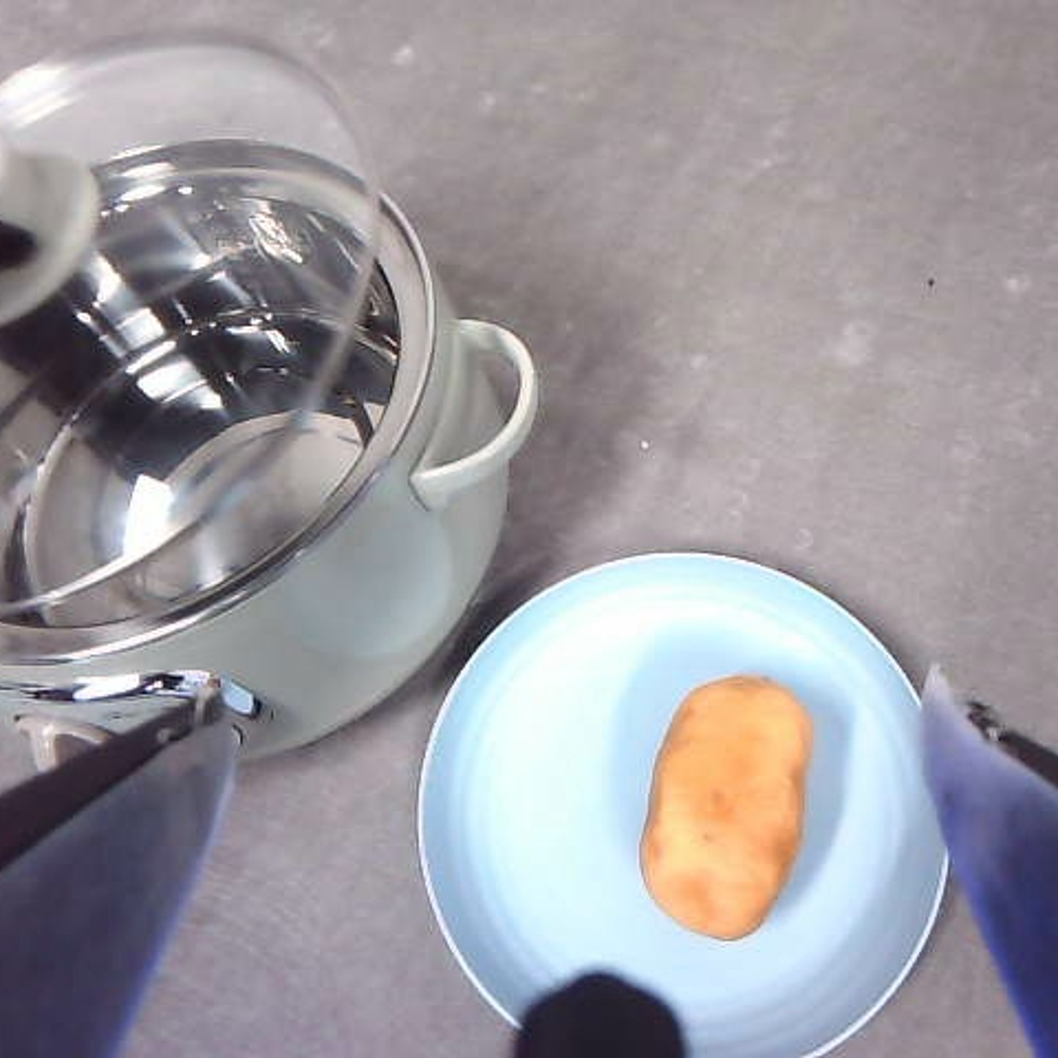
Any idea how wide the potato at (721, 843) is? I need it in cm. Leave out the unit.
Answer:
5.2
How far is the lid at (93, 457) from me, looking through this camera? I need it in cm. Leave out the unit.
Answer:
46.3
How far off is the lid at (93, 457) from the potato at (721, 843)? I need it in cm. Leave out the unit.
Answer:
33.2
